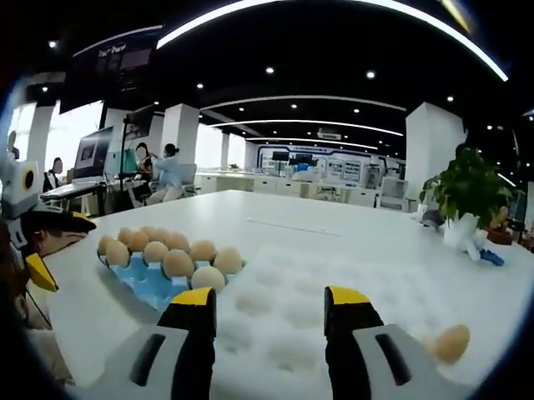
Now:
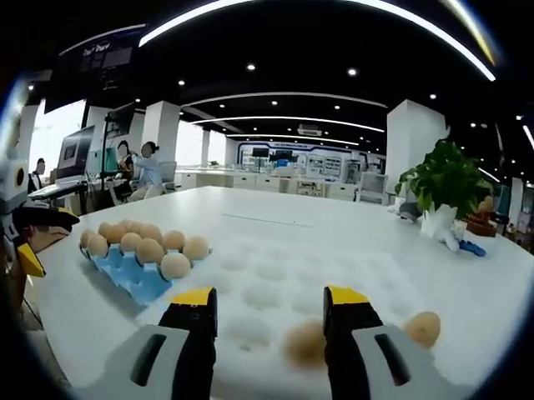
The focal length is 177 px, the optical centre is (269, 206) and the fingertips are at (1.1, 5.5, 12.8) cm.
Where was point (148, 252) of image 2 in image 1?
[176, 263]
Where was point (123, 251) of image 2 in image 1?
[148, 261]
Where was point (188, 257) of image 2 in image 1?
[218, 269]
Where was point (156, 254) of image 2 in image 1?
[185, 266]
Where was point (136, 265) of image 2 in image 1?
[162, 277]
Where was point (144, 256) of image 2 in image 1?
[172, 268]
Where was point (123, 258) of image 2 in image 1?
[148, 270]
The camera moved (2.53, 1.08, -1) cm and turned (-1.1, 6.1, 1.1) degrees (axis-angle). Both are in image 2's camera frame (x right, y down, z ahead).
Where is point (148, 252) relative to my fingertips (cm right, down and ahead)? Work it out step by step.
In image 1: (176, 263)
Lens distortion: noticeable, but triangulation still works here
With the camera's turn undone = (176, 263) rotated by (1.1, -6.1, -1.1) degrees = (152, 265)
Disparity in y = 265 - 252 = 13 px
Pixels from centre = 265 - 206 = 59 px
Depth = (focal length × move down - pixels from centre × move ahead) / disparity = (177 × 1.08 - 59 × (-1)) / 13 = (191.16 - (-59)) / 13 = 250.16 / 13 = 19.2 cm
Right of the camera ≈ -16.3 cm
Down from the camera ≈ 6.1 cm
Offset = (right, down, depth) - fingertips = (-16.3, 6.1, 19.2) - (1.1, 5.5, 12.8) = (-17.4, 0.6, 6.4) cm
If I closed now, would that point be between the fingertips? no
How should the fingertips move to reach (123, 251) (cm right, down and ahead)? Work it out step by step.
In image 1: (148, 261)
Lens distortion: noticeable, but triangulation still works here
With the camera's turn undone = (148, 261) rotated by (1.1, -6.1, -1.1) degrees = (120, 264)
Disparity in y = 264 - 251 = 13 px
Pixels from centre = 264 - 206 = 58 px
Depth = (focal length × move down - pixels from centre × move ahead) / disparity = (177 × 1.08 - 58 × (-1)) / 13 = (191.16 - (-58)) / 13 = 249.16 / 13 = 19.2 cm
Right of the camera ≈ -22.0 cm
Down from the camera ≈ 6.7 cm
Offset = (right, down, depth) - fingertips = (-22.0, 6.7, 19.2) - (1.1, 5.5, 12.8) = (-23.1, 1.2, 6.4) cm
If I closed now, would that point be between the fingertips? no
